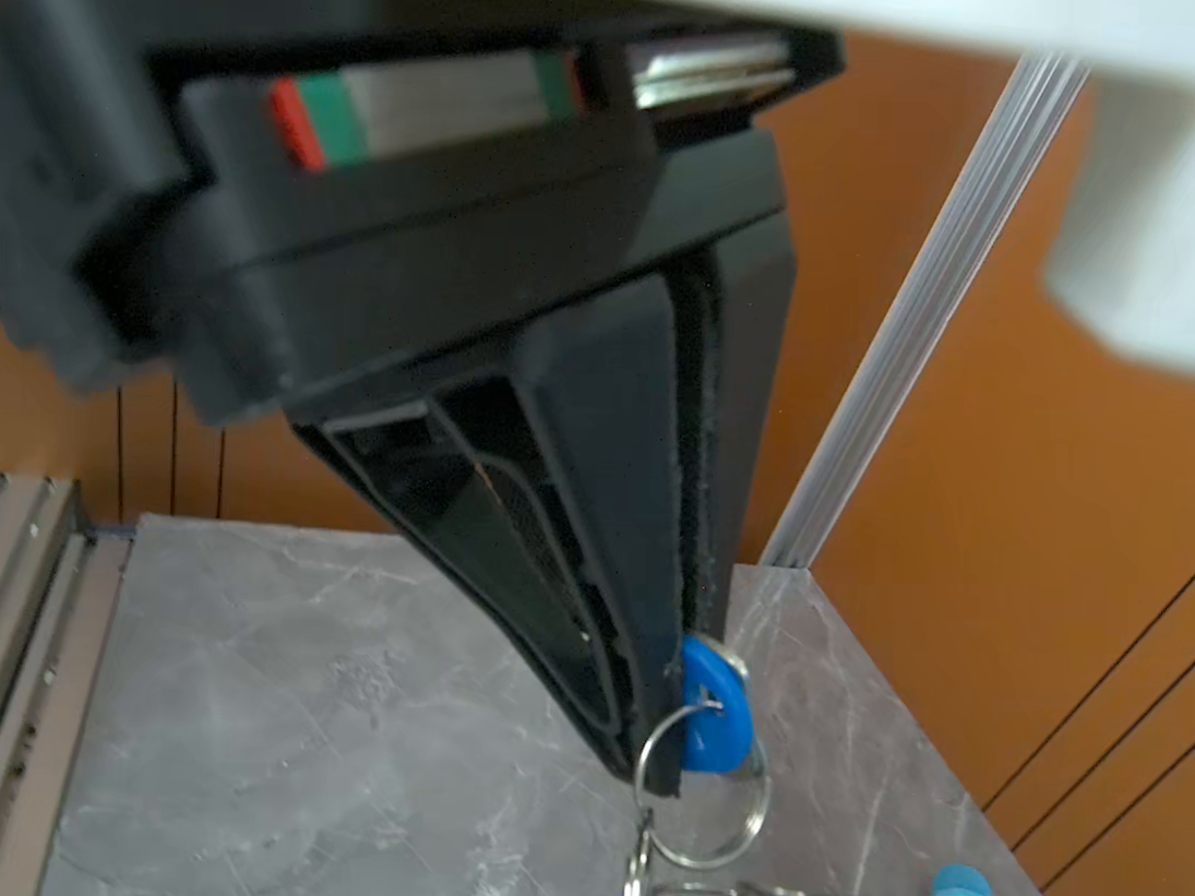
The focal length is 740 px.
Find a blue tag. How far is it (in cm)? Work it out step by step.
Position in the image: (718, 733)
Edges: (718, 649), (718, 773)
Size in the image = 773 − 649 = 124 px
Actual size ≈ 1.9 cm
Depth = focal length × actual size ÷ size in the image = 740 × 1.9 ÷ 124 = 11.3 cm
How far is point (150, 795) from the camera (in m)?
0.43
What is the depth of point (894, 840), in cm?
61.0
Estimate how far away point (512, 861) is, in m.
0.48
